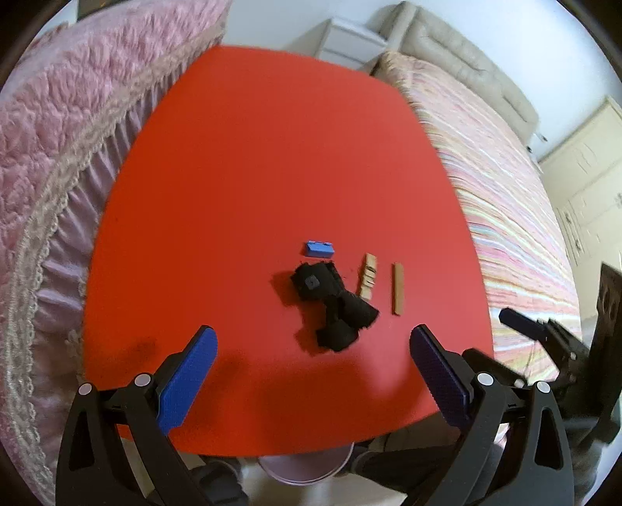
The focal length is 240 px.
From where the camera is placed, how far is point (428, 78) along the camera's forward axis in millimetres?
867

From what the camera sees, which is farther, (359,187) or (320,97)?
(320,97)

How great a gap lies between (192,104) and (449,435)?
0.808 meters

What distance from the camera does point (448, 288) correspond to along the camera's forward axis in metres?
0.290

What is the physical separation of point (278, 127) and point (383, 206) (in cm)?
18.3

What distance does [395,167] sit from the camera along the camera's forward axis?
0.344 meters

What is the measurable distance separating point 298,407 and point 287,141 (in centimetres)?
30.7

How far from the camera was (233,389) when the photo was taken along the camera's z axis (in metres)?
0.170

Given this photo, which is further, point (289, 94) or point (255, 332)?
point (289, 94)

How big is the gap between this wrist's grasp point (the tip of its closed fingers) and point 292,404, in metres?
0.101

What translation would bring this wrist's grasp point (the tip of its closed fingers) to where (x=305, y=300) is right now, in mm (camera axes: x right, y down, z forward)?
(-7, -1, 89)

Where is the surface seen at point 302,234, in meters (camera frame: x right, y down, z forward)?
(-0.011, -0.031, 0.244)

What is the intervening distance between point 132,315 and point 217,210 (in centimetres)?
13.0

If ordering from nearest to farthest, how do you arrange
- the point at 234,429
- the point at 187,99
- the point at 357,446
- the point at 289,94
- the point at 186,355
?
the point at 186,355 → the point at 234,429 → the point at 187,99 → the point at 289,94 → the point at 357,446

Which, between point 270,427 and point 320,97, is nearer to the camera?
point 270,427

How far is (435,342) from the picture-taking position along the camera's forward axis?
9.0cm

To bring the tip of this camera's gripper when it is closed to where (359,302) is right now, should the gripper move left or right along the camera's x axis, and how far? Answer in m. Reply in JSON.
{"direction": "right", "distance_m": 0.038}

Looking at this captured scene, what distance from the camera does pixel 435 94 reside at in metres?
0.827

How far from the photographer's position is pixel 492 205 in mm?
566

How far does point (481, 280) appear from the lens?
32.6 cm

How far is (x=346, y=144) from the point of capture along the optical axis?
0.325 metres

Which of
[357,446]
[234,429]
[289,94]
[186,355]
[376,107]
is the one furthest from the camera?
[357,446]

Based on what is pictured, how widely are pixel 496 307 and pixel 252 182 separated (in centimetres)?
53.5

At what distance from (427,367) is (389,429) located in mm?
167

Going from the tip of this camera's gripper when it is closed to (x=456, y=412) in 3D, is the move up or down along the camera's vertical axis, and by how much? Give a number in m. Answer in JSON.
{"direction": "down", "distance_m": 0.017}

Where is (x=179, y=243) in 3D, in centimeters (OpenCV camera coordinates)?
(-12.5, -2.0, 19.8)

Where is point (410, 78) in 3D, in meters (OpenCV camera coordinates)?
(0.464, -0.888, 0.823)
